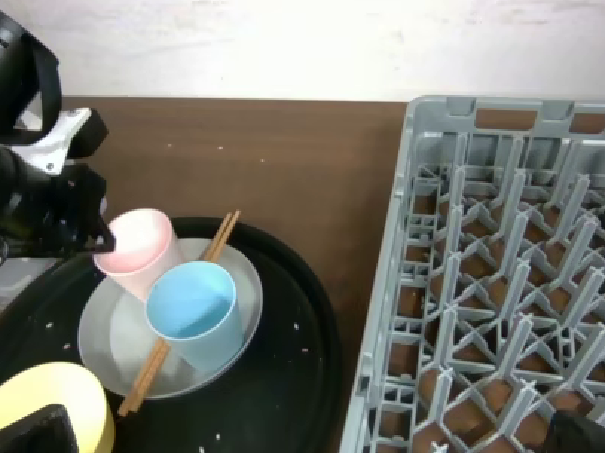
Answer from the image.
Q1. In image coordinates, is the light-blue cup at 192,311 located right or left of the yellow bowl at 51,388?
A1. Right

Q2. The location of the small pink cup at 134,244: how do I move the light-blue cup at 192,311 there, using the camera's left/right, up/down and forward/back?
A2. Left: 5.9 cm / up: 6.1 cm / forward: 1.7 cm

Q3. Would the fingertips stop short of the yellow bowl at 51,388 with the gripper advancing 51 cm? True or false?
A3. False

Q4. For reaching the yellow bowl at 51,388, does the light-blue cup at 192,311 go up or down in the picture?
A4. Down

